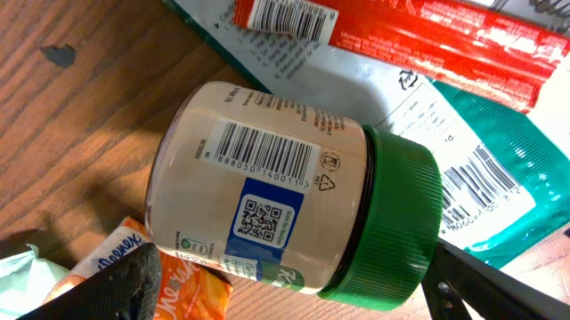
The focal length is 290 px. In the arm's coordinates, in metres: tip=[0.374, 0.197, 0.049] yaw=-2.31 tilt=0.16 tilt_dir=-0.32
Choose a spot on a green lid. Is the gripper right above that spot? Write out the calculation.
Green lid: pixel (385, 272)
Going straight down, the gripper lands at: (281, 264)
Error right in the image ≈ 0.031 m
Error up in the image ≈ 0.005 m, after correcting for the viewing angle (in raw pixels, the point is below the landing spot)
Image right, in the arm's axes = (cos(yaw), sin(yaw)) = (cos(-2.31), sin(-2.31)) = (-0.674, -0.739)
Image up, in the arm's axes = (-sin(yaw), cos(yaw)) = (0.739, -0.674)
Move = error right * image right + error up * image up = 0.031 * (-0.674, -0.739) + 0.005 * (0.739, -0.674) = (-0.017, -0.026) m
Goal = tip + move = (0.374, 0.197) + (-0.017, -0.026) = (0.357, 0.171) m
Length of the move = sqrt((-0.017)^2 + (-0.026)^2) = 0.031 m
Lined up (within 0.02 m)? 0.031 >= 0.02, so no
